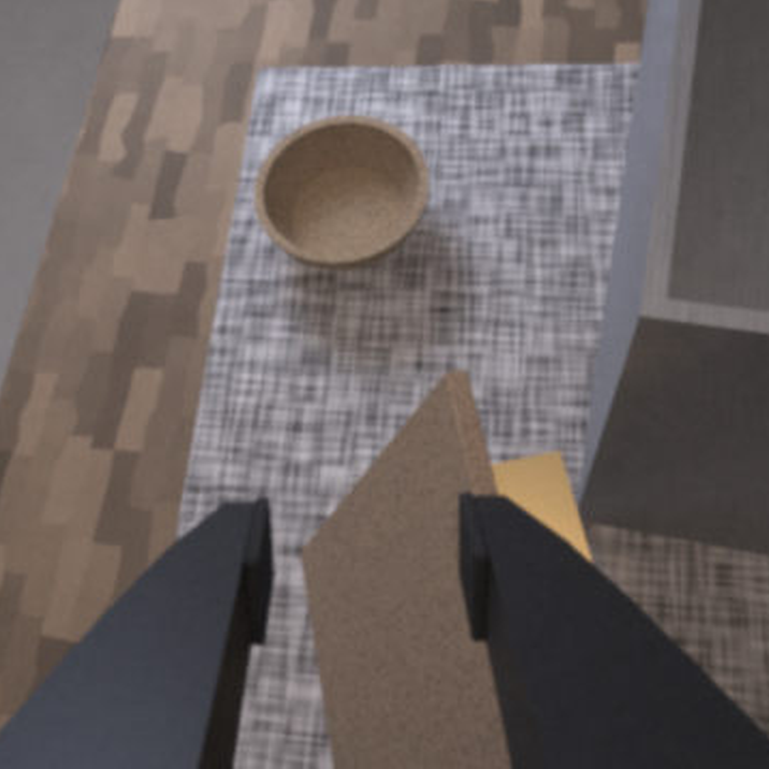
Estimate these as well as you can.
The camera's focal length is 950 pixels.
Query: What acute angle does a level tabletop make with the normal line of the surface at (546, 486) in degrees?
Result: 90
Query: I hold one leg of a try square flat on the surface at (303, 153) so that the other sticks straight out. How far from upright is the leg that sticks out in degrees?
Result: 69
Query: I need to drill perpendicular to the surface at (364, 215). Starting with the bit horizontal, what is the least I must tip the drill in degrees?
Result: 90
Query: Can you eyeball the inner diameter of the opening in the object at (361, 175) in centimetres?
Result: 6.2
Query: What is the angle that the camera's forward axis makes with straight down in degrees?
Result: 24
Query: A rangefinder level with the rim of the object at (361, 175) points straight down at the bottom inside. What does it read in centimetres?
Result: 1.9
